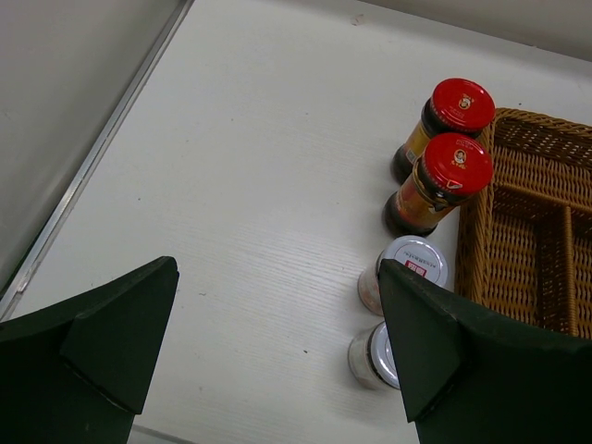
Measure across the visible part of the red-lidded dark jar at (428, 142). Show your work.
Physical size: about 14.6 cm
Edge pixels: (397, 178), (479, 86)
Apparent size = sqrt((479 - 397)^2 + (178 - 86)^2) = 123 px
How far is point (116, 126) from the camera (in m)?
0.480
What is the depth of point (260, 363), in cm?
37.6
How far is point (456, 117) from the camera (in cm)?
35.9
